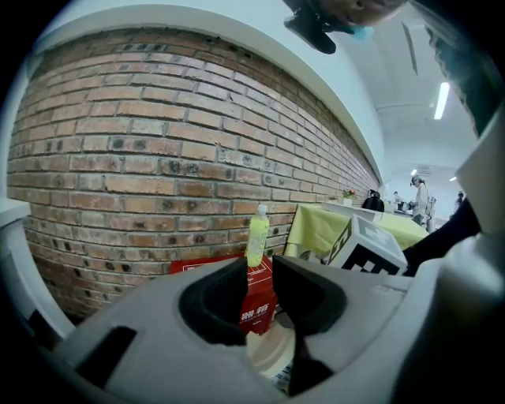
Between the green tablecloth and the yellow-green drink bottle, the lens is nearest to the yellow-green drink bottle.
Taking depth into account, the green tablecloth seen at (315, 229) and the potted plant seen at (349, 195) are 49 cm apart.
